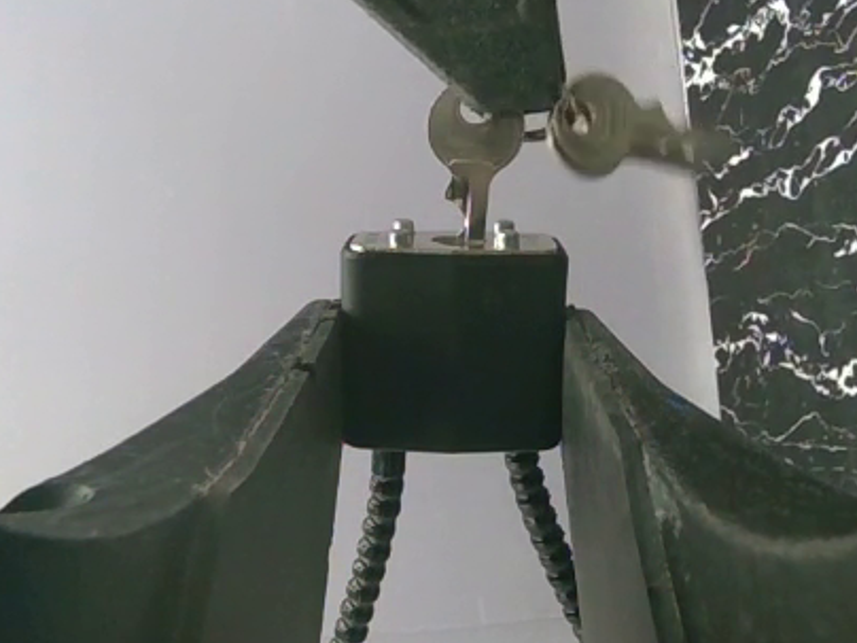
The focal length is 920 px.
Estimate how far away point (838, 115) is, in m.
0.682
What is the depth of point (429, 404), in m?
0.133
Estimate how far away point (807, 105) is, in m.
0.717
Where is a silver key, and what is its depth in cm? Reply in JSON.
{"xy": [609, 130], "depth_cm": 13.5}
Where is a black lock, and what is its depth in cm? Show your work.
Position in the image: (452, 321)
Opposite edges: (448, 453), (456, 236)
Span in pixels = sqrt((456 - 448)^2 + (453 - 236)^2) = 217 px
True span: about 3.1 cm
Depth = focal length * true span / span in pixels = 920 * 3.1 / 217 = 13.1 cm
